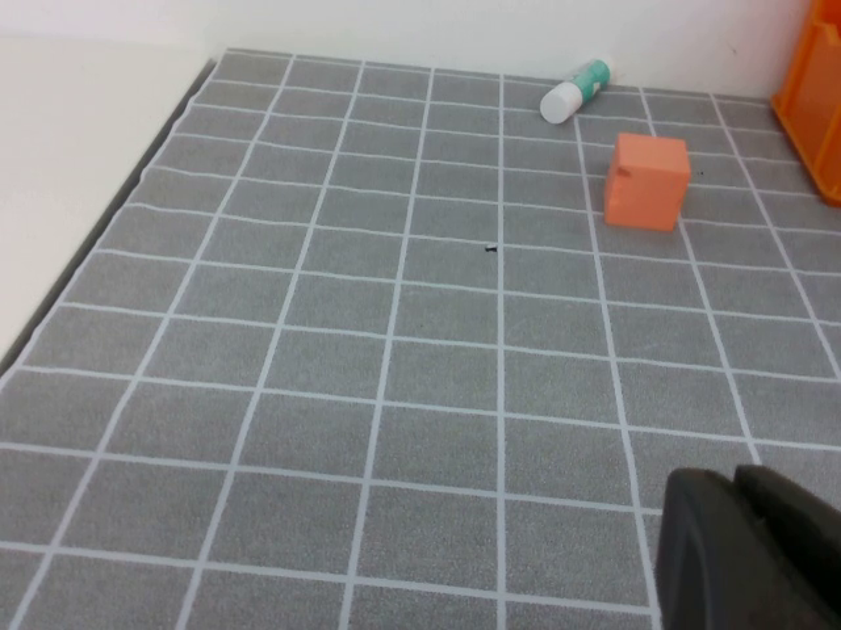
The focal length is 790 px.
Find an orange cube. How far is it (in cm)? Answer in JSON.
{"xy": [647, 184], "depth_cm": 40.8}
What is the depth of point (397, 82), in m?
0.543
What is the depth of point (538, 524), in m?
0.278
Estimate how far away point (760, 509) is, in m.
0.096
